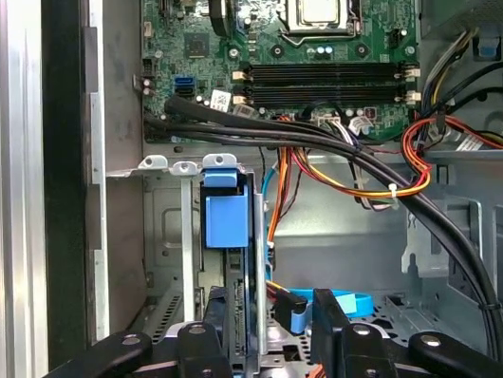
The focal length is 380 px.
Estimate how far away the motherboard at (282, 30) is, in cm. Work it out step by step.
Actual size ≈ 24.2 cm
Edges: (143, 30), (415, 30)
Size in the image = 415 - 143 = 272 px
Distance = focal length · actual size / size in the image = 380 · 24.2 / 272 = 33.8 cm
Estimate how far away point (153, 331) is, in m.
0.26
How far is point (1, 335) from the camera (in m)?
0.35
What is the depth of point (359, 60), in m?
0.33
